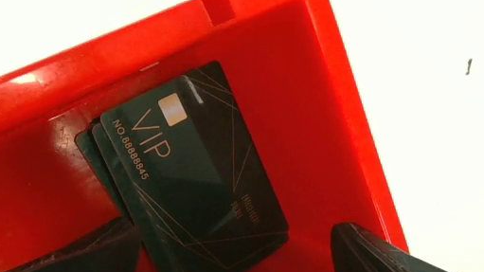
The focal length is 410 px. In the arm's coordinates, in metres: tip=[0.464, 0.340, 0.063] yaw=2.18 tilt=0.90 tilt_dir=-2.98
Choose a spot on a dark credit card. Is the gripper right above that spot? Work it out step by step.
Dark credit card: at (187, 172)
Going straight down, the gripper lands at: (205, 215)
Error right in the picture ~ -0.009 m
Error up in the picture ~ 0.019 m
Picture right, in the arm's axes = (cos(yaw), sin(yaw)) = (cos(2.18), sin(2.18)) = (-0.572, 0.820)
Picture up, in the arm's axes = (-sin(yaw), cos(yaw)) = (-0.820, -0.572)
Move = error right * picture right + error up * picture up = -0.009 * (-0.572, 0.820) + 0.019 * (-0.820, -0.572) = (-0.010, -0.018) m
New position = tip + move = (0.464, 0.340) + (-0.010, -0.018) = (0.454, 0.322) m
Length of the move = sqrt((-0.010)**2 + (-0.018)**2) = 0.021 m
Lined up (within 0.02 m)? 0.021 >= 0.02, so no
